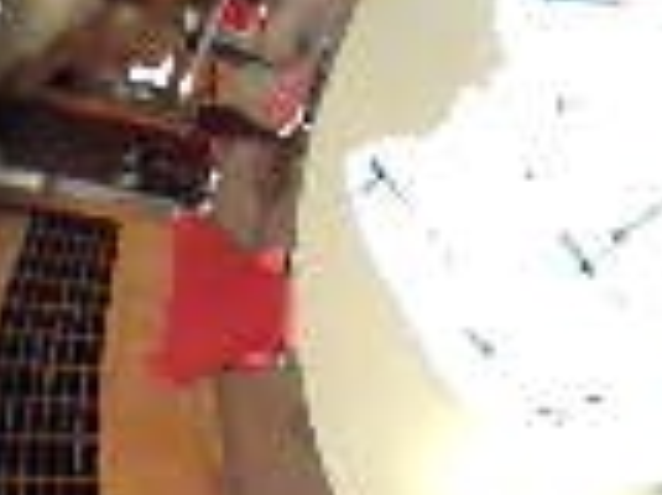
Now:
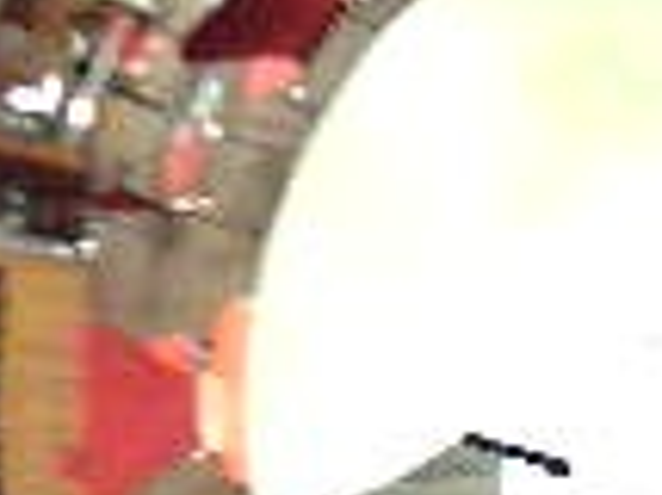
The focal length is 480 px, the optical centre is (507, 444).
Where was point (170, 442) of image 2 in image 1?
[255, 340]
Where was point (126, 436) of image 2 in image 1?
[208, 318]
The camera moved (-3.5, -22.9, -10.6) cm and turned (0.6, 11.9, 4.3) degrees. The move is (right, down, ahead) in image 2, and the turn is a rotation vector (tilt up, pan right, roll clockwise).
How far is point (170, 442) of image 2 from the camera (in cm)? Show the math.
In image 1: (255, 340)
Lens distortion: too large to triangulate
Depth by eye ≈ 113.3 cm
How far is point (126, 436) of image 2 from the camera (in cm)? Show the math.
In image 1: (208, 318)
Lens distortion: too large to triangulate
Depth by eye ≈ 101.7 cm
